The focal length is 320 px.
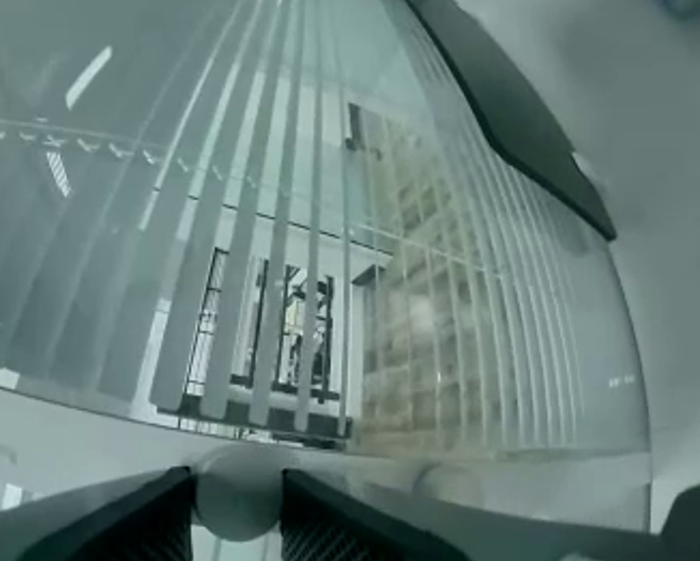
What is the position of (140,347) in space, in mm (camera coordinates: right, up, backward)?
(-90, -29, -120)

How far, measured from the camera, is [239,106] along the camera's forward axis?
22.4 centimetres

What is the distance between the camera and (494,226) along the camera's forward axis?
28.0cm

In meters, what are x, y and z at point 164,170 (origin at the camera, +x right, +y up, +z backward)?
(-0.106, 0.069, -0.169)

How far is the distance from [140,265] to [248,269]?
0.056m

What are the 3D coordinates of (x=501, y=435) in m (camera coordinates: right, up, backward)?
(0.097, -0.091, -0.191)

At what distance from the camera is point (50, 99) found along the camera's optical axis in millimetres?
150

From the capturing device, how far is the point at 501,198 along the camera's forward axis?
0.301 meters

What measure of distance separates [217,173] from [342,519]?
0.190 metres

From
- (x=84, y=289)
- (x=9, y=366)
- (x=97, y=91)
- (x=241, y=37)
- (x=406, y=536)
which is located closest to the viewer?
(x=406, y=536)

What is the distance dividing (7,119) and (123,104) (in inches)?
3.30

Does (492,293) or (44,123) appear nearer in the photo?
(44,123)

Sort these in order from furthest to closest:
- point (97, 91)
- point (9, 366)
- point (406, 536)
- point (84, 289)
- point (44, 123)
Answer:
point (97, 91) > point (44, 123) > point (84, 289) > point (9, 366) > point (406, 536)

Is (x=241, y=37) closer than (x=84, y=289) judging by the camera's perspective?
No

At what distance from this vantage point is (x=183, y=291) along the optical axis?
14.1 cm

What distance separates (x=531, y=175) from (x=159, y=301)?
12.54 inches

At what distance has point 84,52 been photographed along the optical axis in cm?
18.3

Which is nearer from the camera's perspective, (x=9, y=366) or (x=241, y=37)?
(x=9, y=366)

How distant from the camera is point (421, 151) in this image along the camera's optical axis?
295 millimetres

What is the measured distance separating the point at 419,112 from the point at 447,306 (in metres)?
0.217

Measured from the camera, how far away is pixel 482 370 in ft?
0.675

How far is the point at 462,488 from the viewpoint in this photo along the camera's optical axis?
0.139 metres

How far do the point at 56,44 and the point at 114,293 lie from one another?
0.855 ft
